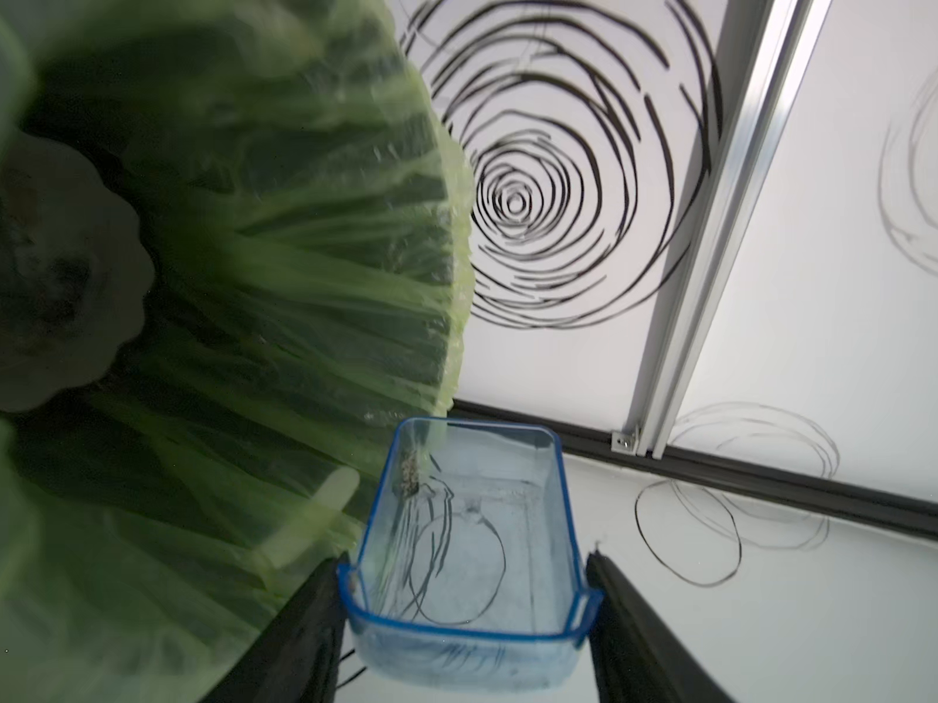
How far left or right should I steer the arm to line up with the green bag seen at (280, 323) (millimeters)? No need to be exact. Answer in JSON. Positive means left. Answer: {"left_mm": 115}
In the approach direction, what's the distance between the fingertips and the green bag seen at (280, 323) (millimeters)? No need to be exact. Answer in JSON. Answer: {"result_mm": 157}
